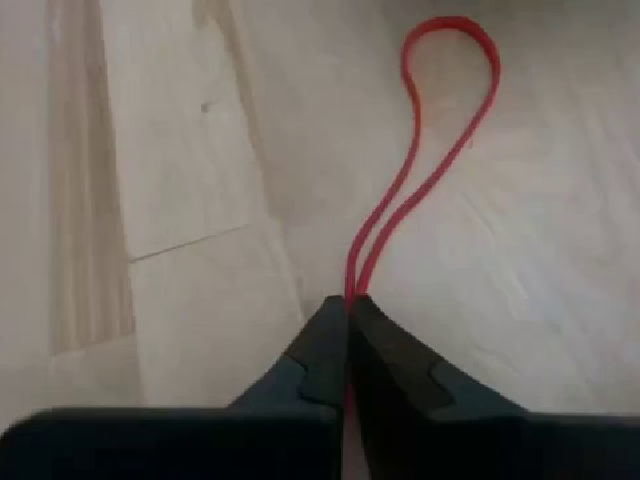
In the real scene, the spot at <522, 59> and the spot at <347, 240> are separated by 65 mm, point to point.
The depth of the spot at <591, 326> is 93 mm.
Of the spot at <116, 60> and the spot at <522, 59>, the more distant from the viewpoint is the spot at <116, 60>.
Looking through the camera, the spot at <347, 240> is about 105 mm away.
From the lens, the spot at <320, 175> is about 111 mm away.
